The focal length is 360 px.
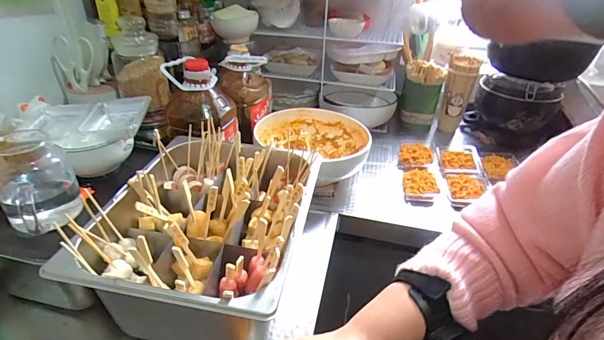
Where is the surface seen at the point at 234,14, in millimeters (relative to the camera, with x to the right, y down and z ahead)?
(-167, -388, 889)

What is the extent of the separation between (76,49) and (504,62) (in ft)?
3.214

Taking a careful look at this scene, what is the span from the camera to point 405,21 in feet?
3.392

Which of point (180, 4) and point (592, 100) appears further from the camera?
point (592, 100)

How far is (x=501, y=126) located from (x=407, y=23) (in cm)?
39.2

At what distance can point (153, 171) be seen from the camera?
575 mm

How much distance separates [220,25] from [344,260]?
63.2 cm

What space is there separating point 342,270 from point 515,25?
0.592 m

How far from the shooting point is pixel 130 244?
482 mm

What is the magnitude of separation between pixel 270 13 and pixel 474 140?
654 mm

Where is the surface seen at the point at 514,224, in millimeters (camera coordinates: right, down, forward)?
(190, 48, 318)

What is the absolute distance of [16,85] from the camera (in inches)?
27.32

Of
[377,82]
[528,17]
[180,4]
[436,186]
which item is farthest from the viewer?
[377,82]

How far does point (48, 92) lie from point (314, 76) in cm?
61.7

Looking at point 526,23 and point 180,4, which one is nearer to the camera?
point 526,23

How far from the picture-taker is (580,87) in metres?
1.037

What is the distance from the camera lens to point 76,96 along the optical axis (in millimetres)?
718

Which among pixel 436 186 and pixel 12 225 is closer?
pixel 12 225

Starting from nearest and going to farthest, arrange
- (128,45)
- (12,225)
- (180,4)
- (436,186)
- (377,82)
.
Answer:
(12,225), (128,45), (436,186), (180,4), (377,82)

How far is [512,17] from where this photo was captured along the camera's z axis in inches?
23.34

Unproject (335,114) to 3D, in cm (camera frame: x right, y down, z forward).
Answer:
(8.2, -13.3, 85.6)

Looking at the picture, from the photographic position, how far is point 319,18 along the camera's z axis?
986 millimetres

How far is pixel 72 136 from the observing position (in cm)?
53.4
